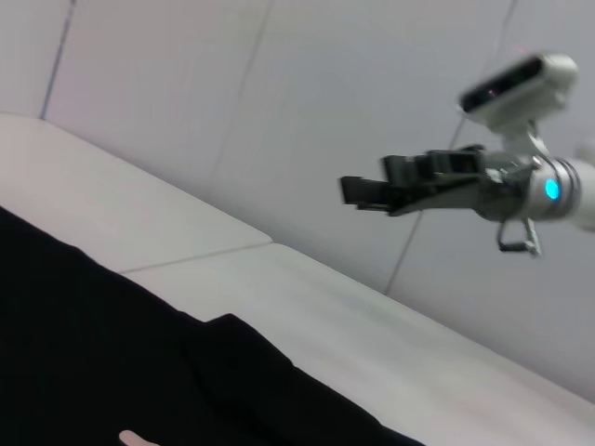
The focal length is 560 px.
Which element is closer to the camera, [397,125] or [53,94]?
[397,125]

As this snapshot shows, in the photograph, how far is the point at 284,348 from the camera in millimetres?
565

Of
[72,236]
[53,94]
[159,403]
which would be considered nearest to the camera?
[159,403]

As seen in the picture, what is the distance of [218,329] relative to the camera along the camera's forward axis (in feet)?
1.724

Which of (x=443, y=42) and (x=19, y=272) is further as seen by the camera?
(x=443, y=42)

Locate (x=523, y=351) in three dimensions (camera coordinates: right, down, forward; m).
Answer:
(0.334, 0.181, 0.821)

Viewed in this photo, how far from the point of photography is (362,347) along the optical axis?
0.639 m

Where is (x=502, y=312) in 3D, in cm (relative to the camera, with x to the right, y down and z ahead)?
(30.7, 12.7, 83.0)

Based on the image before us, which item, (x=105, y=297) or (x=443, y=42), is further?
(x=443, y=42)

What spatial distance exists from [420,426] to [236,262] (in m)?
0.330

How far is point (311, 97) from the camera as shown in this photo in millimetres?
905

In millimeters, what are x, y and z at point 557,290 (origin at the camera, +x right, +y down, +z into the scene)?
(371, 90, 799)

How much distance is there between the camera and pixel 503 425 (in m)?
0.587

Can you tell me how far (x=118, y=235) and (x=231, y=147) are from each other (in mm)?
333

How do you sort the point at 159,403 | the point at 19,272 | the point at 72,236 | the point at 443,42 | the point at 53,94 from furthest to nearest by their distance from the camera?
the point at 53,94, the point at 443,42, the point at 72,236, the point at 19,272, the point at 159,403

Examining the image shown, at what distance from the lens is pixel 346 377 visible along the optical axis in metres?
0.557

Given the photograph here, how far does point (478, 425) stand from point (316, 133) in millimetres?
508

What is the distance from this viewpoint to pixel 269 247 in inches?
34.48

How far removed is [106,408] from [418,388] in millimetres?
340

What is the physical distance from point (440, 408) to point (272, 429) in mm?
222

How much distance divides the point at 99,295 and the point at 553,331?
62.0cm

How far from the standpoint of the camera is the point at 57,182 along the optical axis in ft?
2.583

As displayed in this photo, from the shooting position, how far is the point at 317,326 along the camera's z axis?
650 mm
